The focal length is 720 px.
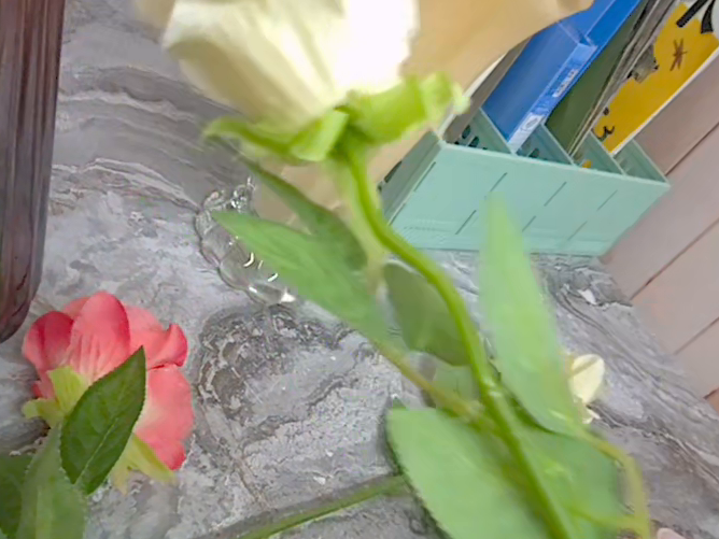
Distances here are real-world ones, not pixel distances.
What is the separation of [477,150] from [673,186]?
0.339 meters

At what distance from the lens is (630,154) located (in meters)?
0.751

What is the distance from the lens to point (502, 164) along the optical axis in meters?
0.558

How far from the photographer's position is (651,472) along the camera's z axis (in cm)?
55.8

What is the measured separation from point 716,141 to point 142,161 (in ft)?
1.838

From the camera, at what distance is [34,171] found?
0.271m

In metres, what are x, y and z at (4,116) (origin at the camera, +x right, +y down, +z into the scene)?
(-0.123, -0.048, 0.247)

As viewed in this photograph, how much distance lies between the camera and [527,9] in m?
0.336

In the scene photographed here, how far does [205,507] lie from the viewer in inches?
12.73

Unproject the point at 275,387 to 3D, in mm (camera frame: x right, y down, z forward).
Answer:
(-49, 64, 398)

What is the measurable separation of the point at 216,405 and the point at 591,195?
419mm

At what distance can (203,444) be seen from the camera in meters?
0.346

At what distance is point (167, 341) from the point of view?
1.020ft

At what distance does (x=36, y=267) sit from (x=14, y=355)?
48 millimetres

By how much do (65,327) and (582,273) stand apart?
0.538 meters

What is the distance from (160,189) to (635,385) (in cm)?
42.1

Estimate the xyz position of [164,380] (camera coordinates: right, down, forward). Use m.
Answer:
(-0.087, 0.047, 0.308)

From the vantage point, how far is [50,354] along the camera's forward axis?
0.972 feet
